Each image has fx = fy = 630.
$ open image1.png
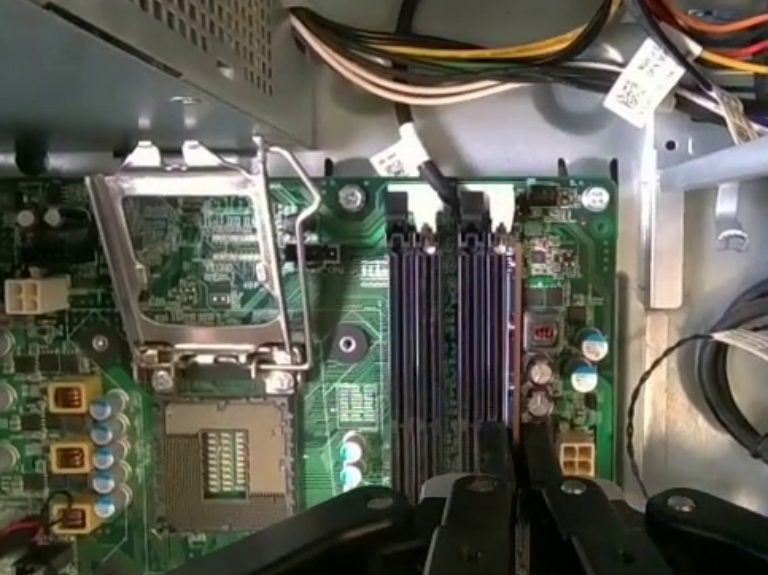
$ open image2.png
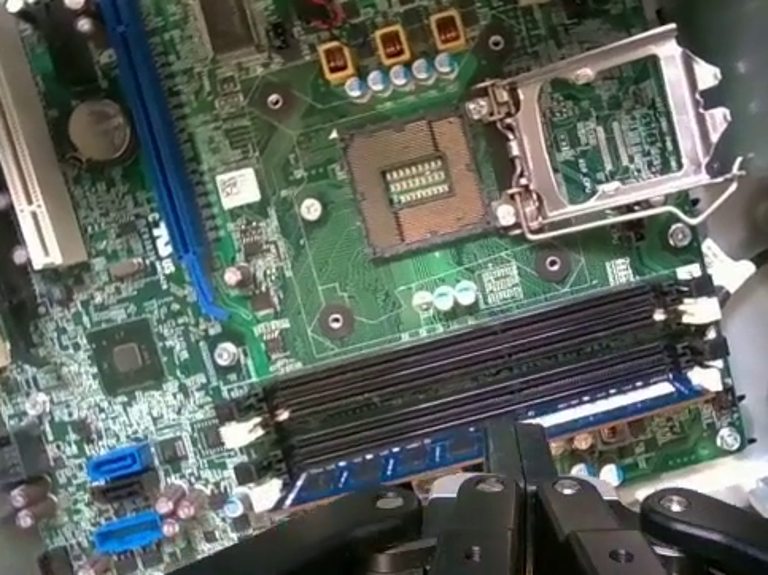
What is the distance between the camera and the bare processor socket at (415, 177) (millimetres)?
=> 208
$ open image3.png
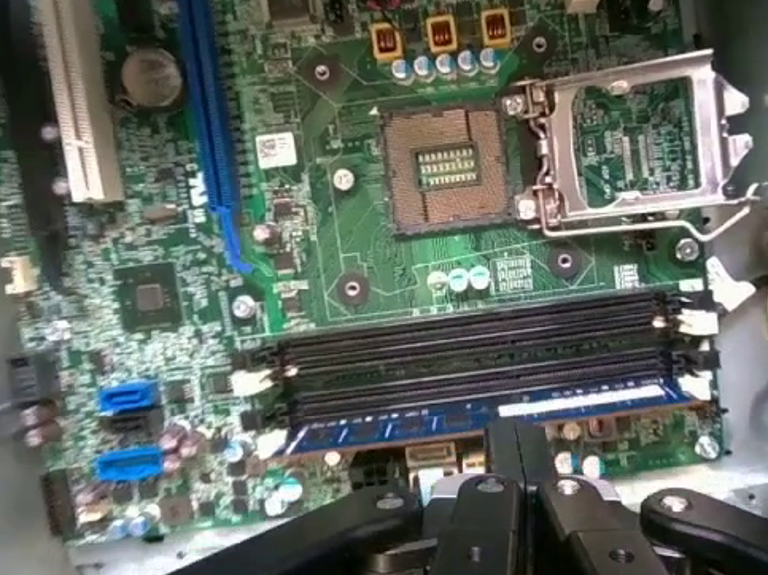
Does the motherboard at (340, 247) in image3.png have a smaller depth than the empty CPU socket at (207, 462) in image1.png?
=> No
